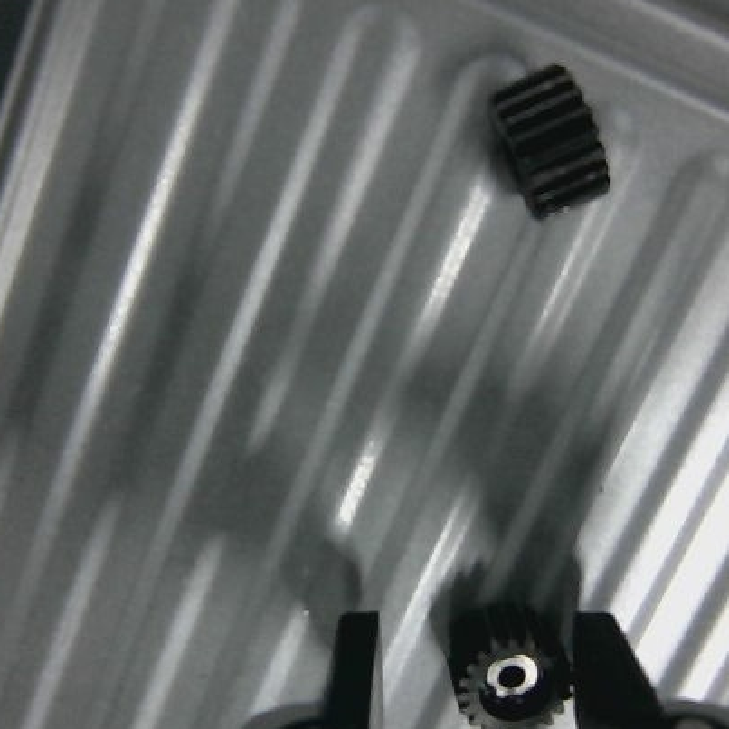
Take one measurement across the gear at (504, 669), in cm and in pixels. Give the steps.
True span ≈ 2.1 cm
Opposite edges: (452, 682), (565, 656)
Apparent span = √((565 - 452)² + (682 - 656)²) = 116 px
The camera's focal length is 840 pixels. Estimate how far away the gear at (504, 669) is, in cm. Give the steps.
Depth = focal length · true span / apparent span = 840 · 2.1 / 116 = 15.2 cm
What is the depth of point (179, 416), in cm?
15.0
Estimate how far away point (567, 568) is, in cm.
15.8
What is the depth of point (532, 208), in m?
0.128
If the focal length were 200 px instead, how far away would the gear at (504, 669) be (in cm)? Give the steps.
Depth = focal length · true span / apparent span = 200 · 2.1 / 116 = 3.6 cm
